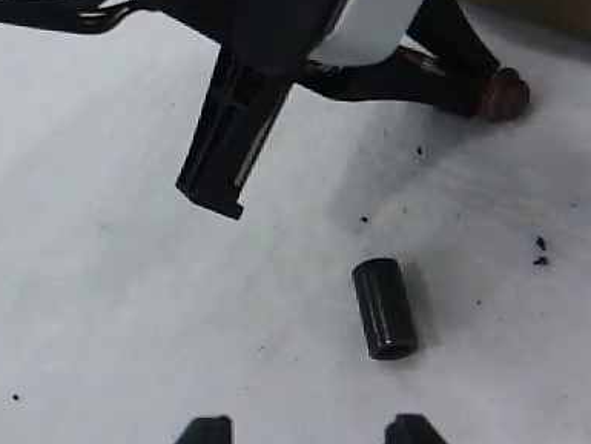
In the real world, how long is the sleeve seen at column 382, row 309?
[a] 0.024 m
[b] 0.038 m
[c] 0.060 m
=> b
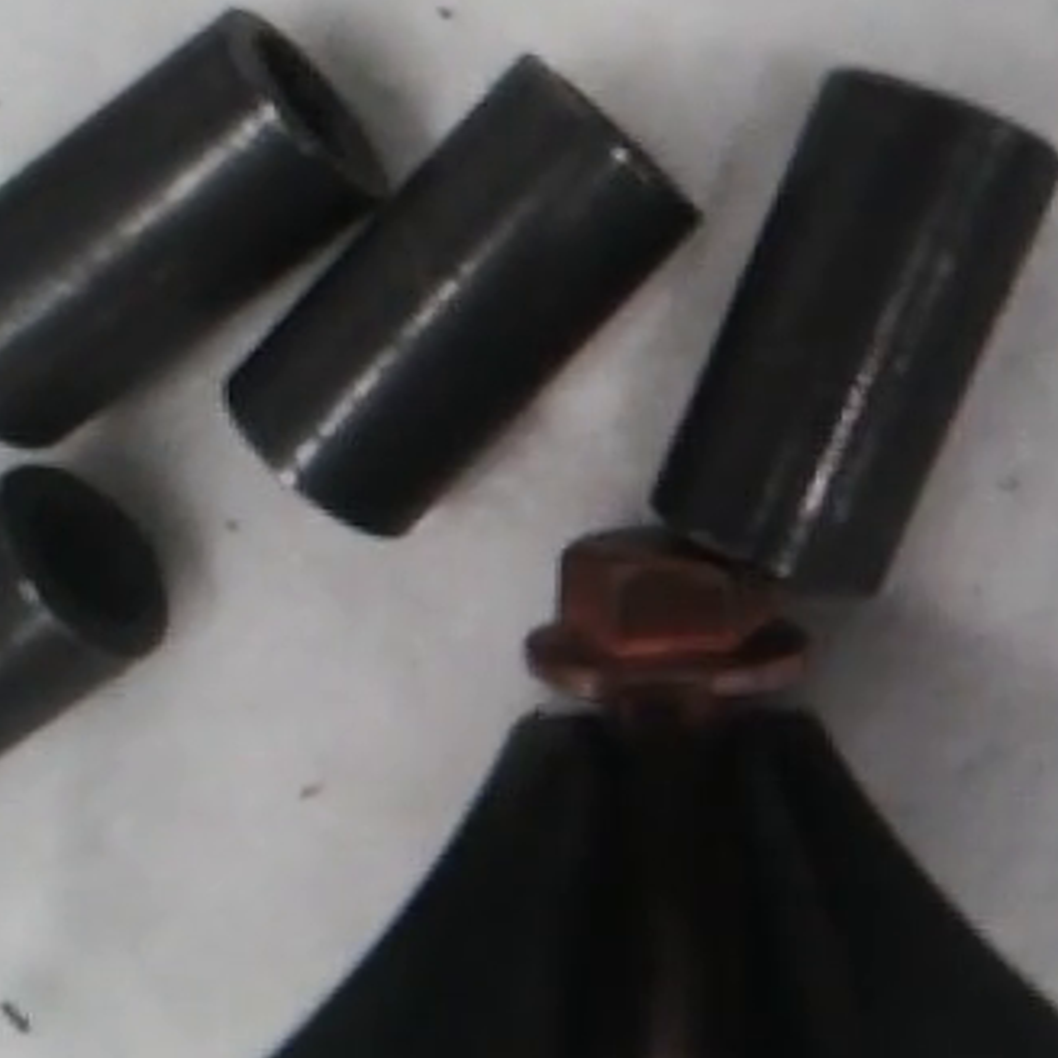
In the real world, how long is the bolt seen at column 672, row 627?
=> 0.016 m
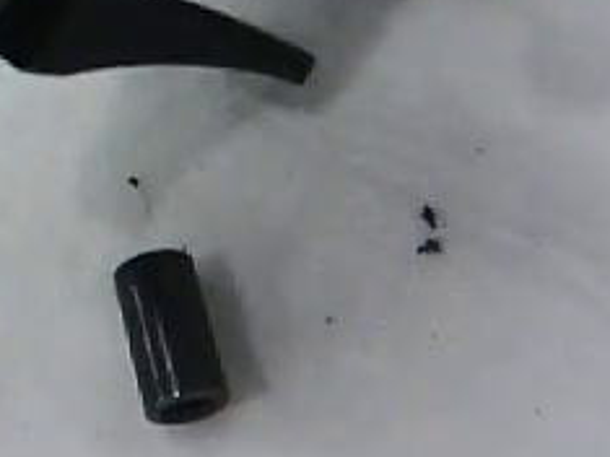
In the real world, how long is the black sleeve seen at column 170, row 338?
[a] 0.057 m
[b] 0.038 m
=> b
